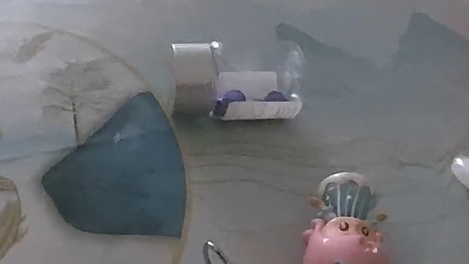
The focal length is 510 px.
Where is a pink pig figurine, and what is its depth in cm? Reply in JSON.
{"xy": [340, 236], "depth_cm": 19.5}
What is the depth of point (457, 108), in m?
0.321
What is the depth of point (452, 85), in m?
0.338
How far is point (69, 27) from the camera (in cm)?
27.3
